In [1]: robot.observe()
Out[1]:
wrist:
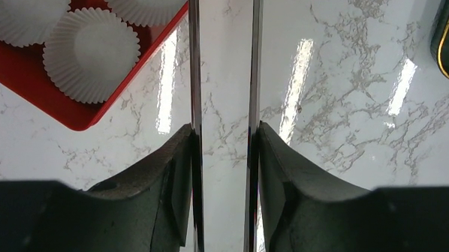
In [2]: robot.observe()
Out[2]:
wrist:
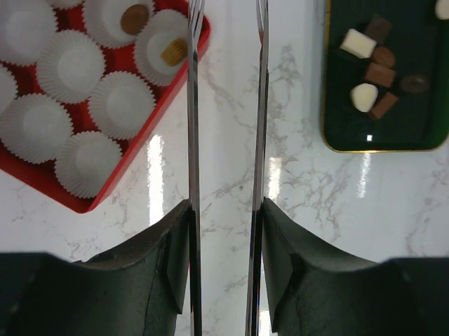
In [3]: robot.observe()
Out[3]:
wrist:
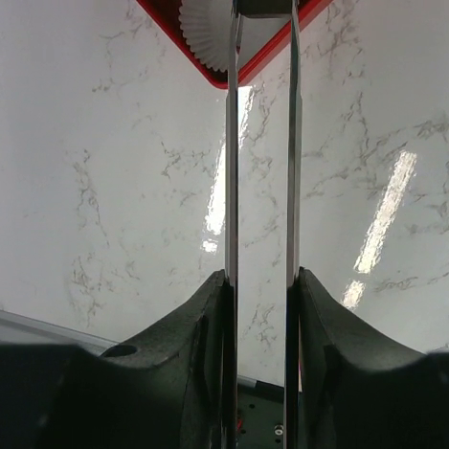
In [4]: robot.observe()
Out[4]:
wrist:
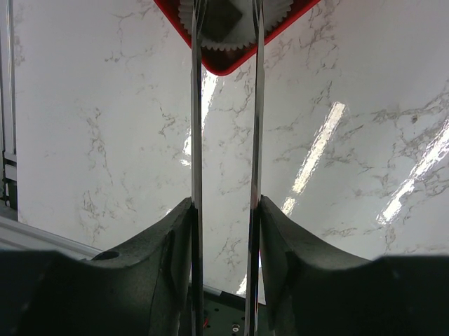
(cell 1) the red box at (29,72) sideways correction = 6.0 in to the left
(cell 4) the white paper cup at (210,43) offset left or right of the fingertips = 0.4 in to the left
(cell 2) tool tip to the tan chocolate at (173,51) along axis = 8.4 in
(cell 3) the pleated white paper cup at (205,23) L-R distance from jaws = 1.6 in to the left
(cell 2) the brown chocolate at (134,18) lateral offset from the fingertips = 3.9 in to the left
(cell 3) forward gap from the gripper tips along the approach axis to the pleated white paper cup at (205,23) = 7.8 in
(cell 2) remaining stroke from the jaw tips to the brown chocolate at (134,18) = 9.2 in
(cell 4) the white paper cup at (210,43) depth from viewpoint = 7.0 in
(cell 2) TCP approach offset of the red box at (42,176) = 4.4 in
